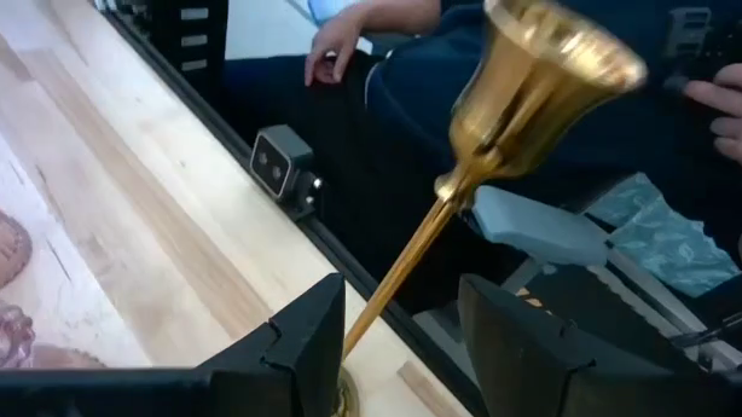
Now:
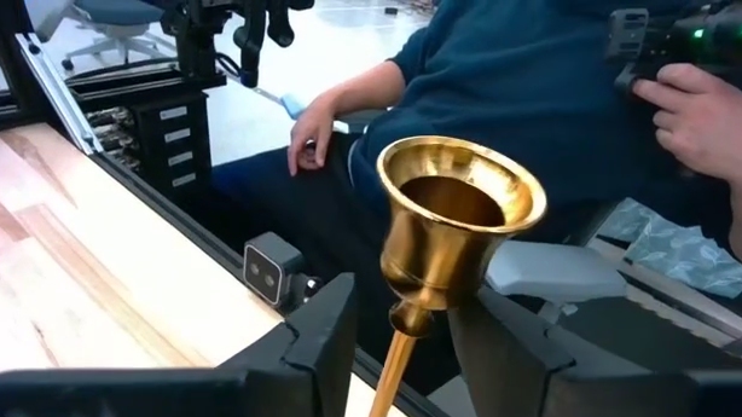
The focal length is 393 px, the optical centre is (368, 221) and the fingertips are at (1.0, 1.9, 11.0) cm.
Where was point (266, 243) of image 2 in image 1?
[279, 134]
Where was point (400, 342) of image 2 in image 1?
[434, 217]
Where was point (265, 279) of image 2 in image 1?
[272, 170]
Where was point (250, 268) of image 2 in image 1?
[259, 158]
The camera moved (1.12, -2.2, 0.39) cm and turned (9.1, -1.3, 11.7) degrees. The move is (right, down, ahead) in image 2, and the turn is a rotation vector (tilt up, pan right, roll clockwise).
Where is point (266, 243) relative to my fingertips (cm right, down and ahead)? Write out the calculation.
Match in image 1: (279, 134)
Lens distortion: small
Corrected for the turn = (279, 134) rotated by (-9.1, 1.3, -11.7) degrees = (281, 216)
Disparity in y = 216 − 243 = -27 px
Pixels from centre = 216 − 221 = -5 px
Depth = (focal length × move down − pixels from centre × move ahead) ÷ disparity = (393 × (-2.2) − (-5) × 0.39) ÷ (-27) = (-864.6 − (-1.95)) ÷ (-27) = -862.65 ÷ (-27) = 31.9 cm
Right of the camera = (x − centre x) × depth ÷ focal length = (266 − 368) × 31.9 ÷ 393 = -8.3 cm
Down from the camera = (y − centre y) × depth ÷ focal length = (243 − 221) × 31.9 ÷ 393 = 1.8 cm
From the fingertips = (right, down, depth) − fingertips = (-8.3, 1.8, 31.9) − (1.0, 1.9, 11.0) = (-9.3, -0.1, 20.9) cm
Would the fingertips close on that exact spot? no
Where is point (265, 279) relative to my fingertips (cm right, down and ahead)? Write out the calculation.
Match in image 1: (272, 170)
Lens distortion: small
Corrected for the turn = (272, 170) rotated by (-9.1, 1.3, -11.7) degrees = (280, 252)
Disparity in y = 252 − 279 = -27 px
Pixels from centre = 252 − 221 = 31 px
Depth = (focal length × move down − pixels from centre × move ahead) ÷ disparity = (393 × (-2.2) − 31 × 0.39) ÷ (-27) = (-864.6 − 12.09) ÷ (-27) = -876.69 ÷ (-27) = 32.5 cm
Right of the camera = (x − centre x) × depth ÷ focal length = (265 − 368) × 32.5 ÷ 393 = -8.5 cm
Down from the camera = (y − centre y) × depth ÷ focal length = (279 − 221) × 32.5 ÷ 393 = 4.8 cm
From the fingertips = (right, down, depth) − fingertips = (-8.5, 4.8, 32.5) − (1.0, 1.9, 11.0) = (-9.5, 2.9, 21.5) cm
Would the fingertips close on that exact spot? no
